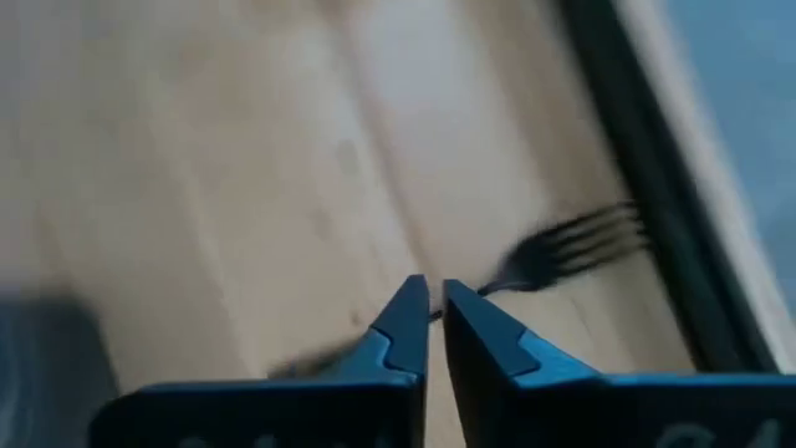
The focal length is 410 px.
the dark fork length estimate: 6.9 cm
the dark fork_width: 2.2 cm
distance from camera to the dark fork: 17.3 cm
